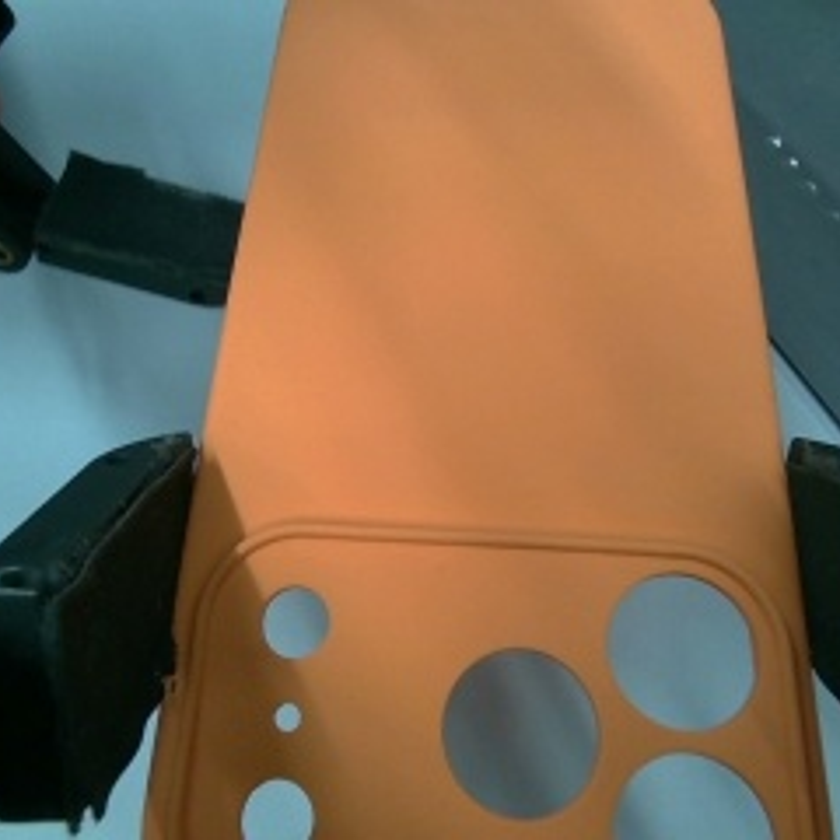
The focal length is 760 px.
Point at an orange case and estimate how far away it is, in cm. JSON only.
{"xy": [495, 435], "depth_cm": 8.6}
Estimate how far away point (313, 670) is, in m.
0.077
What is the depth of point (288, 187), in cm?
10.1
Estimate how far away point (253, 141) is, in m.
0.215
